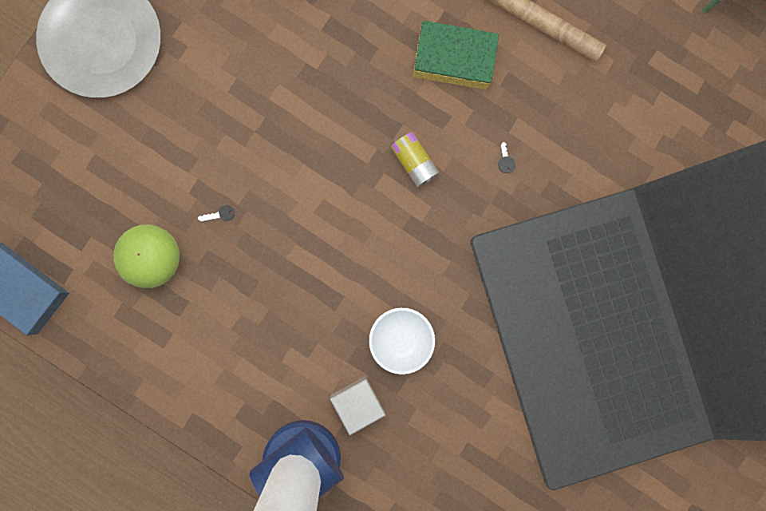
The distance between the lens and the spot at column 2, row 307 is 94 centimetres.
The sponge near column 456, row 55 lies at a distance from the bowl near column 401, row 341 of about 36 centimetres.
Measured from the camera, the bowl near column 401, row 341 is 99 centimetres away.
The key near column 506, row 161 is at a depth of 101 centimetres.
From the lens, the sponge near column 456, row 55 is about 98 centimetres away.
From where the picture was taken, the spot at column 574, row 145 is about 101 centimetres away.
